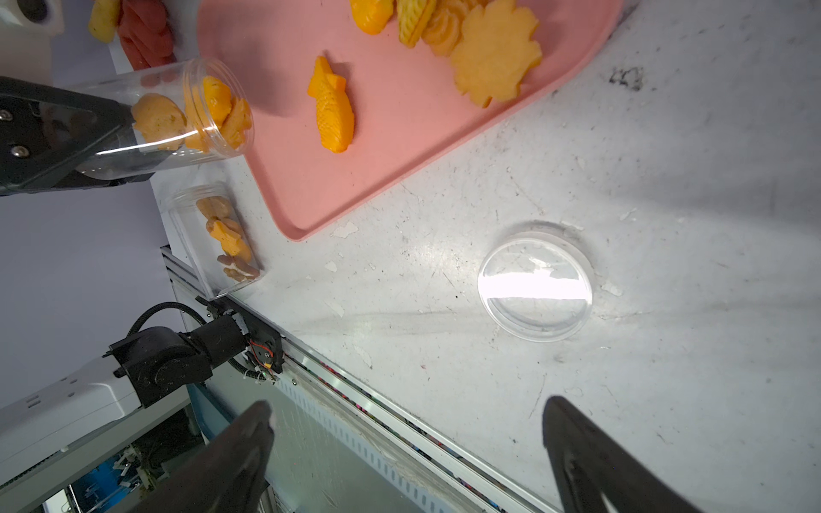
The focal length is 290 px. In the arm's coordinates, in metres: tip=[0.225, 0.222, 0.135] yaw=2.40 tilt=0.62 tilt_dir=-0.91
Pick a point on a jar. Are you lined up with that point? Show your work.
Jar: at (166, 95)
Where the gripper would land if it went straight down: (515, 275)
Offset right in the picture ≈ -0.223 m
Offset up in the picture ≈ 0.103 m
Picture right, in the arm's axes = (cos(yaw), sin(yaw)) = (cos(2.40), sin(2.40)) = (-0.737, 0.675)
Picture up, in the arm's axes = (-sin(yaw), cos(yaw)) = (-0.675, -0.737)
Move = offset right × picture right + offset up × picture up = -0.223 × (-0.737, 0.675) + 0.103 × (-0.675, -0.737) = (0.095, -0.226) m
Target = tip + move = (0.225, 0.222) + (0.095, -0.226) = (0.320, -0.004) m
Length of the move = √(0.095² + (-0.226)²) = 0.245 m
Lined up (within 0.02 m)? 0.245 ≥ 0.02, so no
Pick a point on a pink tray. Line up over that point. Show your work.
Pink tray: at (269, 38)
Where the gripper would land if it went straight down: (515, 275)
Offset right in the picture ≈ -0.220 m
Offset up in the picture ≈ 0.150 m
Picture right, in the arm's axes = (cos(yaw), sin(yaw)) = (cos(2.40), sin(2.40)) = (-0.737, 0.675)
Picture up, in the arm's axes = (-sin(yaw), cos(yaw)) = (-0.675, -0.737)
Move = offset right × picture right + offset up × picture up = -0.220 × (-0.737, 0.675) + 0.150 × (-0.675, -0.737) = (0.061, -0.259) m
Target = tip + move = (0.225, 0.222) + (0.061, -0.259) = (0.286, -0.037) m
Length of the move = √(0.061² + (-0.259)²) = 0.266 m
Already lined up (within 0.02 m)? 0.266 ≥ 0.02, so no
